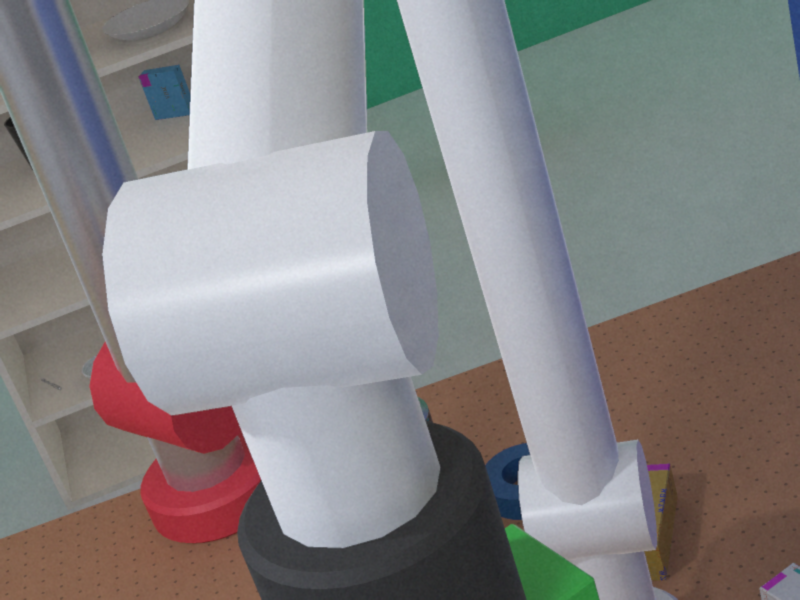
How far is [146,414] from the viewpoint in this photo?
3.513 feet

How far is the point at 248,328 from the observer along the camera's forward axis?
0.34m

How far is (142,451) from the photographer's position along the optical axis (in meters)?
2.96

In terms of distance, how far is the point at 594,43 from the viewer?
4.13 meters

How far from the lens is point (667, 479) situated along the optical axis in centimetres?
99.0

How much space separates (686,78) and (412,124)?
0.74 meters

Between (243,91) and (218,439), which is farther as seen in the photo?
(218,439)

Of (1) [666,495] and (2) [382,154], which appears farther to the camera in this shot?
(1) [666,495]

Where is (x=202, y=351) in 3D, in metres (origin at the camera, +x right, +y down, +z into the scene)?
(-0.047, 0.012, 0.349)

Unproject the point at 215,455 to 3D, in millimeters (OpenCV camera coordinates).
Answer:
(-138, 116, 1110)

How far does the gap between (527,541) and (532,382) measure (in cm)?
30.8

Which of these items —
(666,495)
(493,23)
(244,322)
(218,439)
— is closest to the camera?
(244,322)

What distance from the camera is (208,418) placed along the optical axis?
1.08 m

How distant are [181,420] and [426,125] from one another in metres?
2.97

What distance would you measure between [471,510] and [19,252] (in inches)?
104.49

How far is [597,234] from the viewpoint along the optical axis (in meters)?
3.23

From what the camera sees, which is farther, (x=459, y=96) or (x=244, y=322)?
(x=459, y=96)

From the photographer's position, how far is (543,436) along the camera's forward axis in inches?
30.81

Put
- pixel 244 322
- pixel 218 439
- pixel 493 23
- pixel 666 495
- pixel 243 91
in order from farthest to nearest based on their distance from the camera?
pixel 218 439 > pixel 666 495 > pixel 493 23 > pixel 243 91 > pixel 244 322

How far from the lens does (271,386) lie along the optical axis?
1.178ft

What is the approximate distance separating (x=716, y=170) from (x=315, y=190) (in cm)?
307.9

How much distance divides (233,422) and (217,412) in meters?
0.02

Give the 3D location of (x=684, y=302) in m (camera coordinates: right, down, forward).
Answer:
(0.234, 0.002, 1.220)
